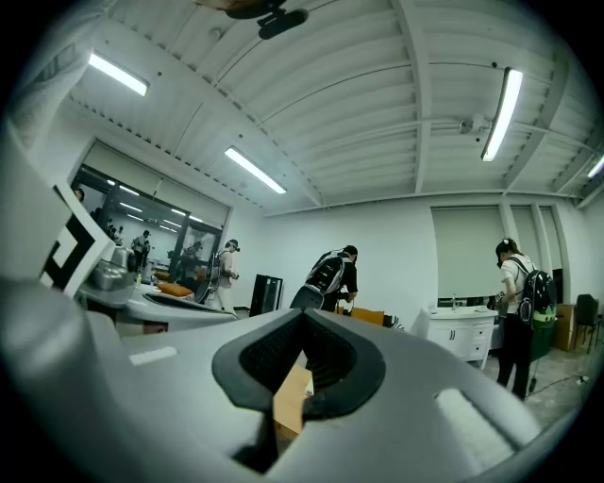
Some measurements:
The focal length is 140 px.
* **the point at (252, 240) z distance from camera (meters):** 3.64
* **deeper object, the point at (367, 189) vs the point at (342, 154):** point at (367, 189)
* **sensor-to-point at (285, 253) distance (meters):** 3.28
* **viewer distance to the point at (380, 115) (meters):** 1.12
